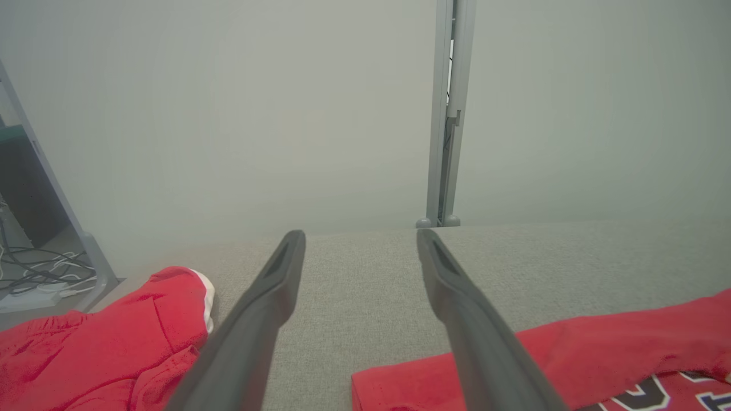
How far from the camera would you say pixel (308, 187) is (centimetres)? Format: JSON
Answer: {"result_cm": 70.2}
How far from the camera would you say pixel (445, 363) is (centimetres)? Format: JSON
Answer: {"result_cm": 21.4}
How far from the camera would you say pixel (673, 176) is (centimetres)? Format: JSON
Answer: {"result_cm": 68.2}
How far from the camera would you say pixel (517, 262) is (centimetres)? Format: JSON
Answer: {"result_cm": 33.6}
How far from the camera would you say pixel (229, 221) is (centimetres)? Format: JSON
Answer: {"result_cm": 74.2}
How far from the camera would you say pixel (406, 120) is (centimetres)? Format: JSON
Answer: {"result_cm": 63.3}
